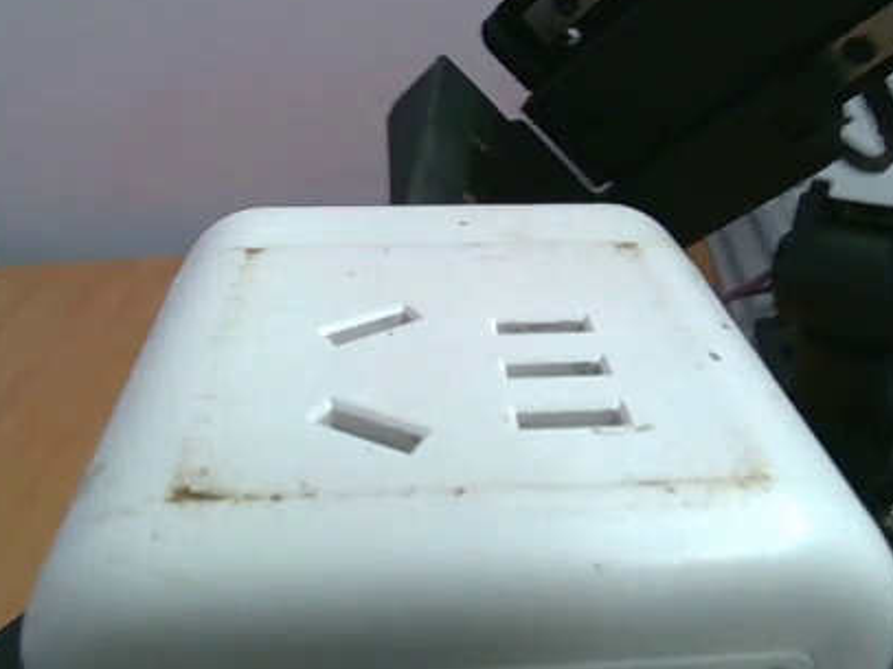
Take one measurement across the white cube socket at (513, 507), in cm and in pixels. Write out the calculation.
Real span ≈ 5.1 cm
Opposite edges: (73, 507), (861, 507)
Apparent span = 861 - 73 = 788 px
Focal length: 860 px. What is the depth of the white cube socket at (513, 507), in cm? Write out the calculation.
Distance from the camera = focal length × real span / apparent span = 860 × 5.1 / 788 = 5.6 cm
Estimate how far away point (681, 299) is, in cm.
7.7
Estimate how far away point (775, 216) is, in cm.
71.0
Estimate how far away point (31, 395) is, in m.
0.648
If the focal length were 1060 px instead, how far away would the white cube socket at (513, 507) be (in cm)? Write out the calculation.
Distance from the camera = focal length × real span / apparent span = 1060 × 5.1 / 788 = 6.9 cm
